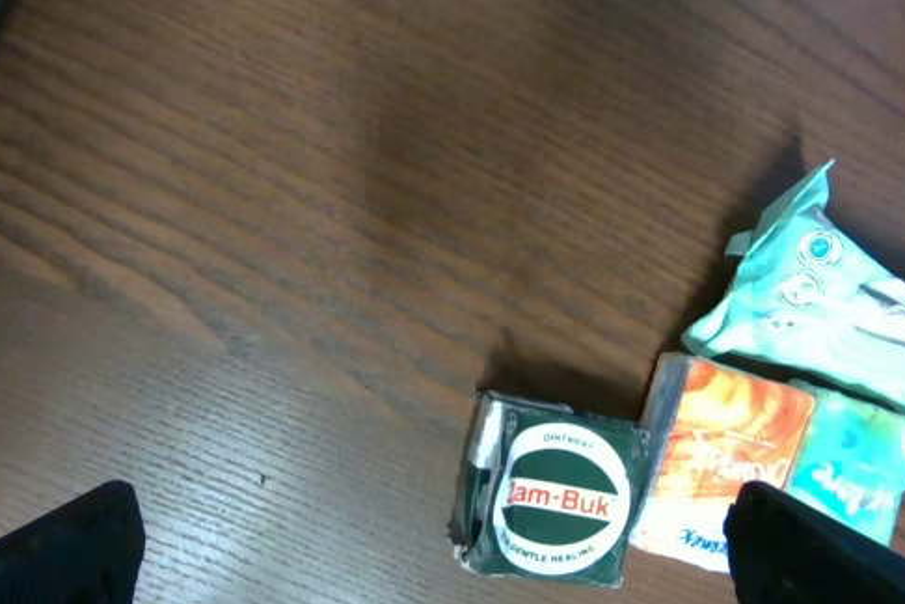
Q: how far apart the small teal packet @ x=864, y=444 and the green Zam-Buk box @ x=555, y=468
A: 4.5 inches
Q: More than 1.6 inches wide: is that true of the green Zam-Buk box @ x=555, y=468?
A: Yes
